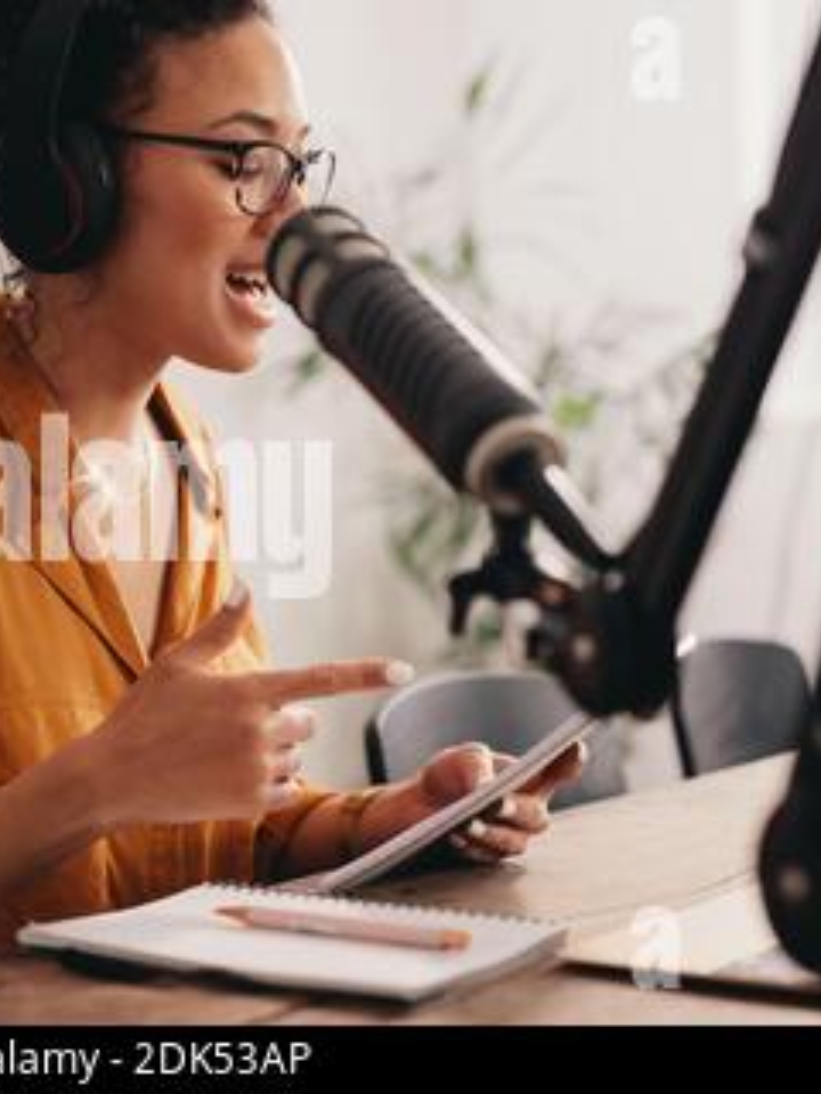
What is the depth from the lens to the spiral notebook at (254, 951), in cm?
99.7
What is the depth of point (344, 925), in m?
1.011
